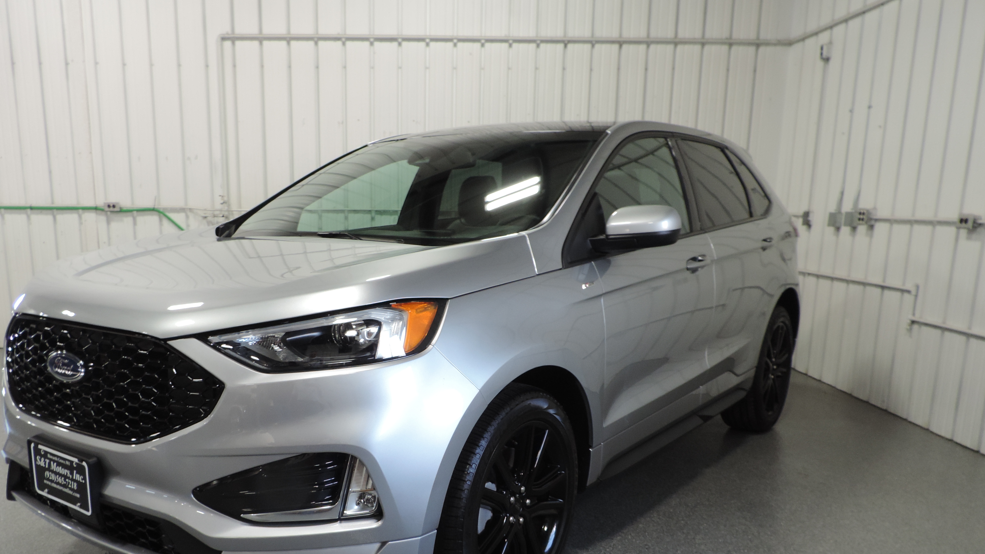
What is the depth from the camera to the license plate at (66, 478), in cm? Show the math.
Edge pixels: (30, 440), (91, 516)
Physical size across the view: about 27.2 cm
Apparent size = sqrt((91 - 30)^2 + (516 - 440)^2) = 97 px
Focal length: about 790 px
Depth = focal length * physical size / apparent size = 790 * 27.2 / 97 = 221.5 cm
